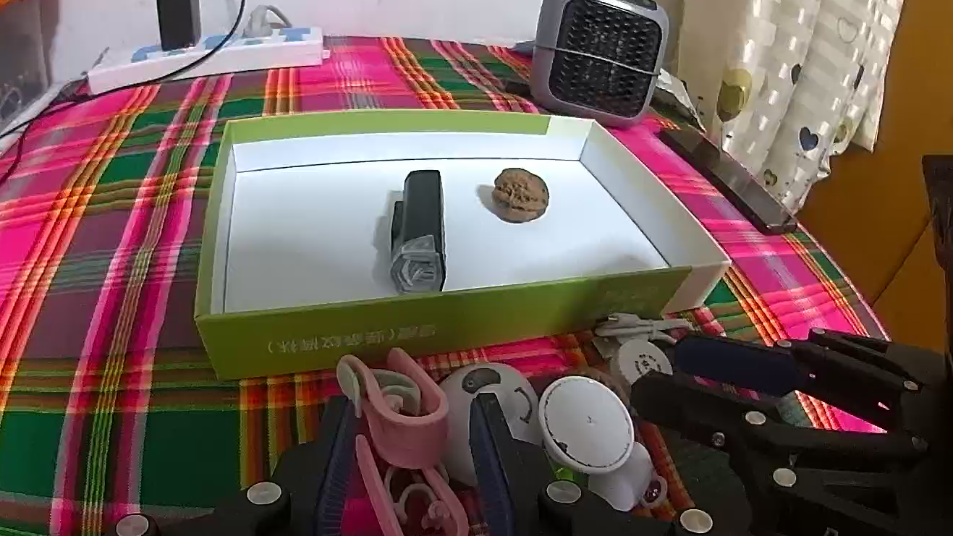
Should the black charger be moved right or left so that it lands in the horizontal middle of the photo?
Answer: right
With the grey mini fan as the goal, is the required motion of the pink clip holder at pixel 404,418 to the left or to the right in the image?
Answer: right
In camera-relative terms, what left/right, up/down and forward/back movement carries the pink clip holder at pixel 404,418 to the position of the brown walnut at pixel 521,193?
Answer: 2.3 in to the right, 3.4 in up, 4.0 in forward
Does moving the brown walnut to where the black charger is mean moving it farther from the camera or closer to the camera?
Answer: farther
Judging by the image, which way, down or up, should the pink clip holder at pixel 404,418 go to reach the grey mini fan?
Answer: up
